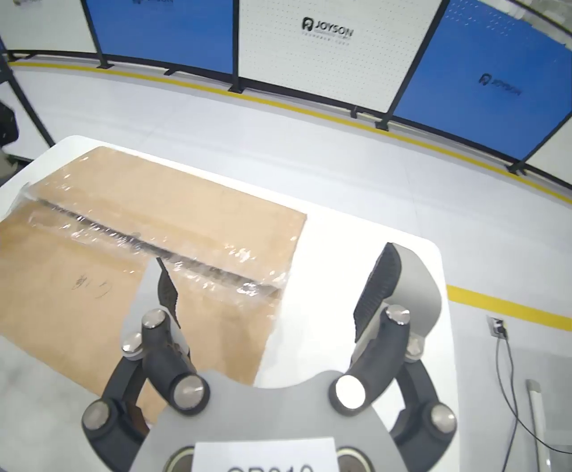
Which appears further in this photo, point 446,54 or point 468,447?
point 446,54

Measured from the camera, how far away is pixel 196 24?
5.682 feet

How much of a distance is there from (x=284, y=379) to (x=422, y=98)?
2483 millimetres

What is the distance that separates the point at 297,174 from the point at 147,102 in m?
1.434

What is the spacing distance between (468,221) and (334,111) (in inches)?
60.89

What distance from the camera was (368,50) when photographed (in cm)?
166.2

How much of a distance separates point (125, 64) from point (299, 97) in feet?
5.961

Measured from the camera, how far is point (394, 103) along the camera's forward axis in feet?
6.358

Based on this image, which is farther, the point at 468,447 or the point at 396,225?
the point at 396,225

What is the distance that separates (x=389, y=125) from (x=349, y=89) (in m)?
0.558

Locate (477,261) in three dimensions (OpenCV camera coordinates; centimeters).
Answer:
(127.1, 15.4, 130.2)

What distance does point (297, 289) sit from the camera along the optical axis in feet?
1.295

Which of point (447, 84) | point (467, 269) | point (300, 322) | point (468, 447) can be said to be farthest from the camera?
point (447, 84)

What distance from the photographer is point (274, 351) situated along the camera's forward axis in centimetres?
33.6

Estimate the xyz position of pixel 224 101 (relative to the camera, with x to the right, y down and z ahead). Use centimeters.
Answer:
(-47.7, -122.5, 193.2)

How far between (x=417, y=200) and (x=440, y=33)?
1305 mm

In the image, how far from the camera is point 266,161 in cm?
153.9

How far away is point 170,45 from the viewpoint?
1.901m

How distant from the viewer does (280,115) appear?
192.5cm

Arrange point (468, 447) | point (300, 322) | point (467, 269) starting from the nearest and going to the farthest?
point (300, 322)
point (468, 447)
point (467, 269)

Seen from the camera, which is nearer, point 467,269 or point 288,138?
point 467,269

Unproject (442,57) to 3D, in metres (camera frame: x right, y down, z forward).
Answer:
(1.331, -1.434, 1.569)

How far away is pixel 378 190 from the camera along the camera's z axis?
1539mm
